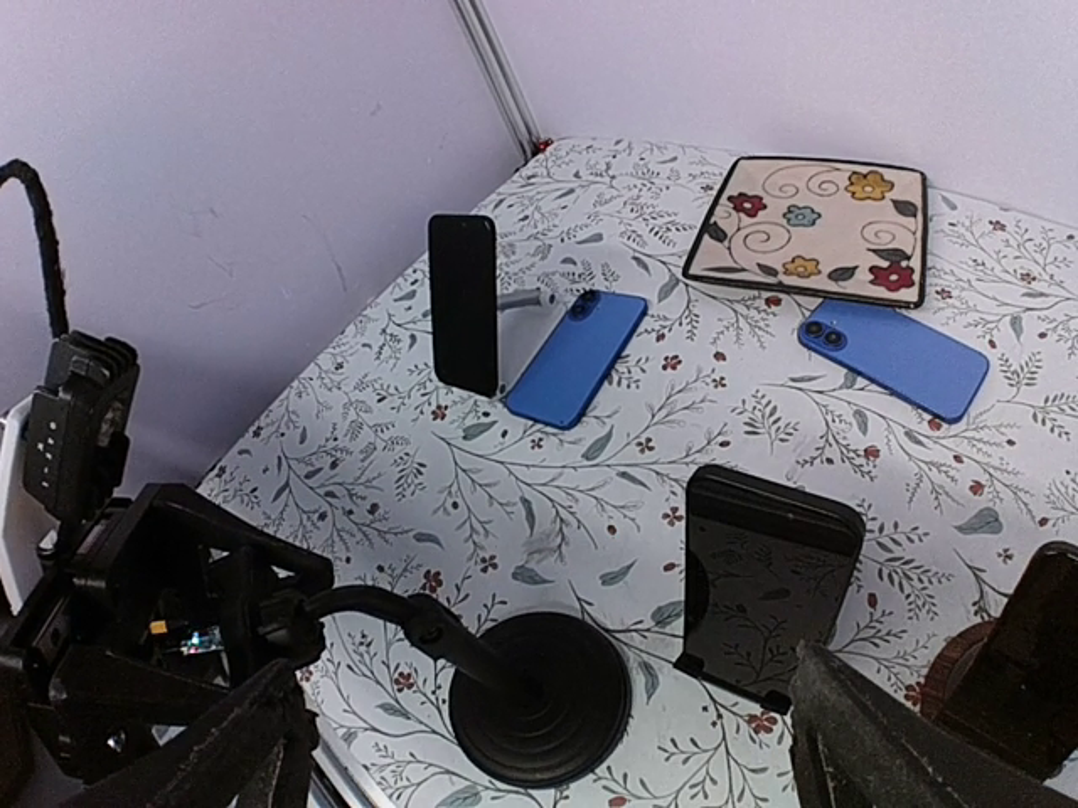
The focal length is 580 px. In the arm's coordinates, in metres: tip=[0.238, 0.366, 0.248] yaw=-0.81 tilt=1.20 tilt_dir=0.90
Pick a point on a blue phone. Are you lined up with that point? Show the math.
Blue phone: at (918, 362)
Spot straight below the gripper: (701, 771)
Offset right in the picture ≈ 0.209 m
Offset up in the picture ≈ 0.231 m
Picture right, in the arm's axes = (cos(yaw), sin(yaw)) = (cos(-0.81), sin(-0.81)) = (0.689, -0.724)
Picture up, in the arm's axes = (-sin(yaw), cos(yaw)) = (0.724, 0.689)
Move = offset right · picture right + offset up · picture up = 0.209 · (0.689, -0.724) + 0.231 · (0.724, 0.689) = (0.311, 0.008) m
Target = tip + move = (0.238, 0.366) + (0.311, 0.008) = (0.549, 0.374) m
Length of the move = √(0.311² + 0.008²) = 0.311 m
Lined up (within 0.02 m)? 0.311 ≥ 0.02, so no
